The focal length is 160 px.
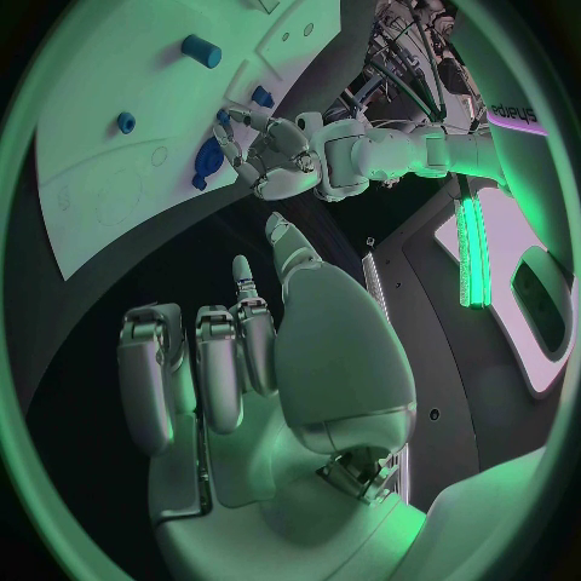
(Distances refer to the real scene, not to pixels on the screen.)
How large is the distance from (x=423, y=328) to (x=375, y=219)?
5.299 ft

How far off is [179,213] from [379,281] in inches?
94.47

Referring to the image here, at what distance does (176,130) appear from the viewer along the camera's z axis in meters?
0.133

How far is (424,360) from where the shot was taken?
118.4 cm

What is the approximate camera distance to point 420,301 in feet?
4.903

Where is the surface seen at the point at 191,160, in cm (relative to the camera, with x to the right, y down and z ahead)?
(-14.8, -16.1, 20.1)

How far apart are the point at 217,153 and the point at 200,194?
0.341ft

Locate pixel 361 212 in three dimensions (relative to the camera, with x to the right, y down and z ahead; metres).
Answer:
(1.180, -0.975, 2.336)

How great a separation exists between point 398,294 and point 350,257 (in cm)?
82.0

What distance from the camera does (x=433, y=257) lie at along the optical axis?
159.4cm

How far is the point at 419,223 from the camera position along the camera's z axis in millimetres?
2035

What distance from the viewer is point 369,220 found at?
238.7cm

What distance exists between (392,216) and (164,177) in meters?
3.022

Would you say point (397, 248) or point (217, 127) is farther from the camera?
point (397, 248)

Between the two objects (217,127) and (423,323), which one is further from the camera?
(423,323)

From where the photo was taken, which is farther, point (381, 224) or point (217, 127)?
point (381, 224)

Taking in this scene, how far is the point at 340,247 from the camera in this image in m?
2.123

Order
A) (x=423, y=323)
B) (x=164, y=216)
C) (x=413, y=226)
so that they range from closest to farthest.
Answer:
(x=164, y=216)
(x=423, y=323)
(x=413, y=226)

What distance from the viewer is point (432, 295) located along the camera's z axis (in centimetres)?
141.0

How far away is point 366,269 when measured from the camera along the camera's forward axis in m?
2.448

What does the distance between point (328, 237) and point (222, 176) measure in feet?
5.823

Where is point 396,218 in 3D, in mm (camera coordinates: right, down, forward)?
(1860, -963, 2323)

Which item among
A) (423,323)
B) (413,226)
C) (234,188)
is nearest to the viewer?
(234,188)
